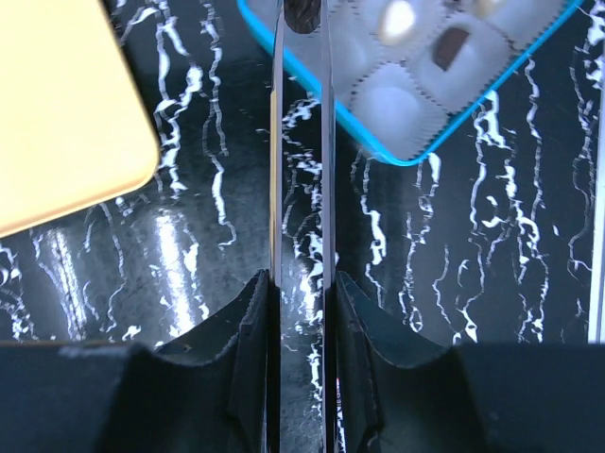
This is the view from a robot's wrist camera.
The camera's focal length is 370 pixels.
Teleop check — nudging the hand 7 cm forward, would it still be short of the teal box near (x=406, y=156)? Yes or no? Yes.
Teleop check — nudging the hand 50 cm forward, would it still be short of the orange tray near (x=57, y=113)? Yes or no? No.
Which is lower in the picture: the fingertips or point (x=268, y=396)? Point (x=268, y=396).
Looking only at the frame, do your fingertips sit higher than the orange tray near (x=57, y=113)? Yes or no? No.
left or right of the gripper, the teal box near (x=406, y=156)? right
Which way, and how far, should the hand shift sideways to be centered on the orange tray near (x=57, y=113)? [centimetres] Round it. 22 left
